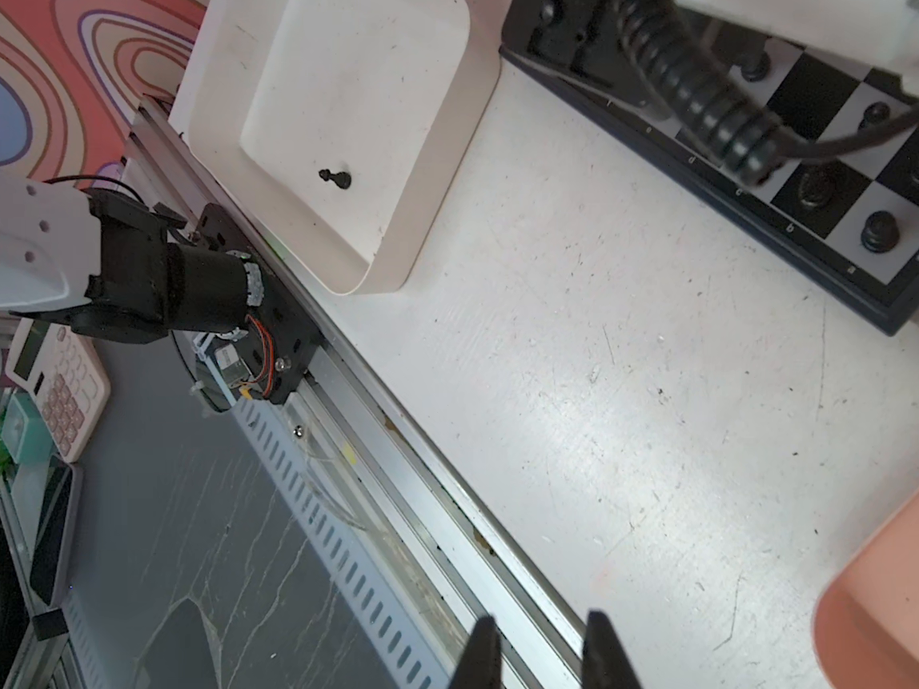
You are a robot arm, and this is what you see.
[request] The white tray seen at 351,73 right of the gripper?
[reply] No
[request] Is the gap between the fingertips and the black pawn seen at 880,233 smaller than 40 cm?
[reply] Yes
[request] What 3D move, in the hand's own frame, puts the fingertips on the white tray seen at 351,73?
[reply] Left: 13.6 cm / up: 7.1 cm / forward: 39.2 cm
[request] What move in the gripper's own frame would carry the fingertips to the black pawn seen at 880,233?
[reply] Right: 13.4 cm / up: 2.8 cm / forward: 13.8 cm
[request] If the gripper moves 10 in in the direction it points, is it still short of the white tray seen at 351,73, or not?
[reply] Yes
